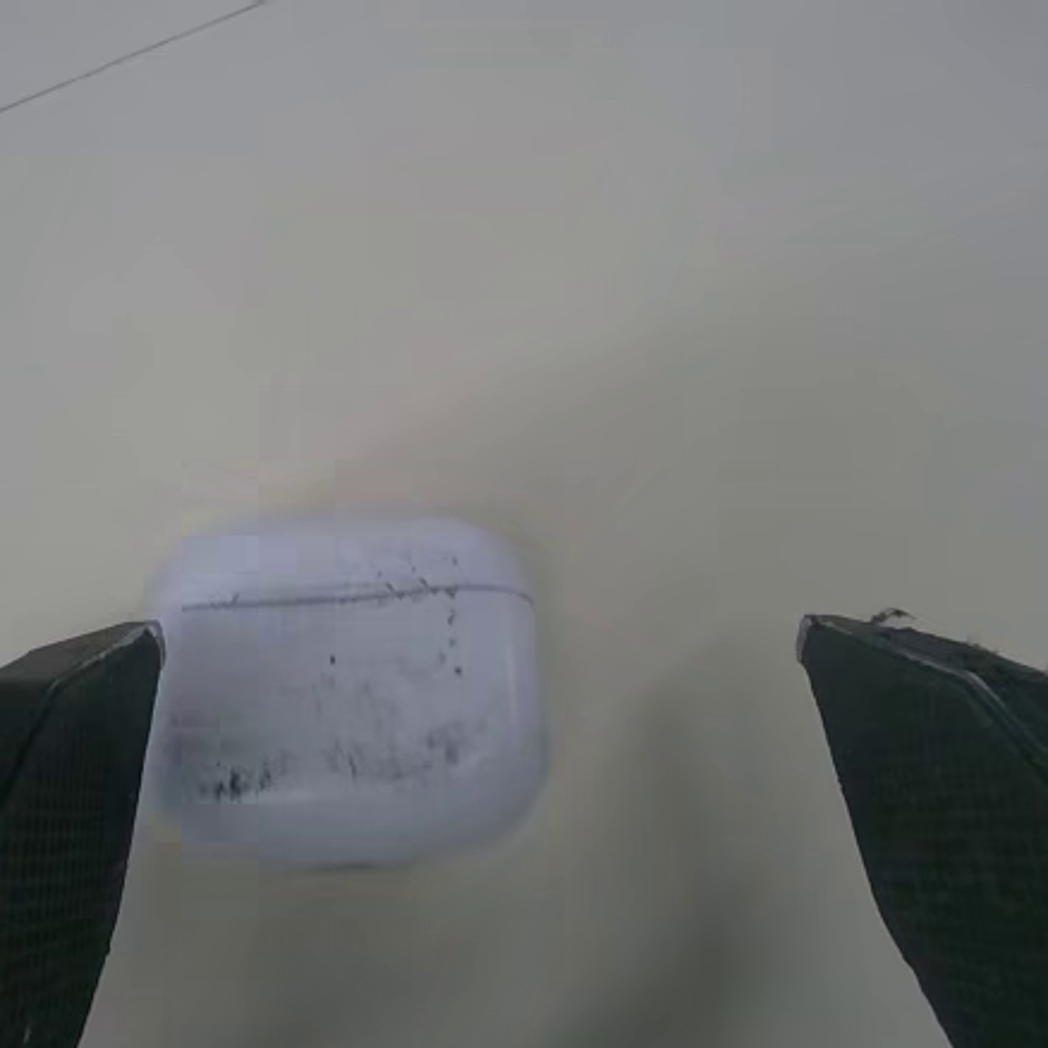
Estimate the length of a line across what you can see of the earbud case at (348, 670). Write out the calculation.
True size ≈ 4.0 cm
Endpoints: (348, 518), (348, 864)
Size in the image = 864 - 518 = 346 px
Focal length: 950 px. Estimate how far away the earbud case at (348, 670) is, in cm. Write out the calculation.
Depth = focal length · true size / size in the image = 950 · 4.0 / 346 = 11.0 cm
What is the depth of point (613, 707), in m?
0.11
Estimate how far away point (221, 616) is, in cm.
10.6
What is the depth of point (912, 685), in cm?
8.0
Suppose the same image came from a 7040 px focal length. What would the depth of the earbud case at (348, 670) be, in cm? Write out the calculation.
Depth = focal length · true size / size in the image = 7040 · 4.0 / 346 = 81.4 cm
